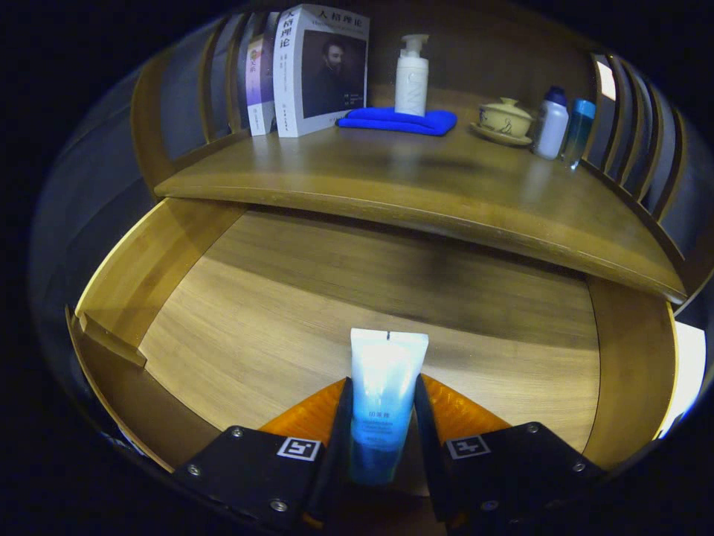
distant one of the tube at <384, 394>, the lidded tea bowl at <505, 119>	lidded tea bowl
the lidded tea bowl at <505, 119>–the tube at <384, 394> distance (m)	0.342
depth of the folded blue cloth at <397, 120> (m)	0.240
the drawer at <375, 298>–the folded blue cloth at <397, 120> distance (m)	0.238
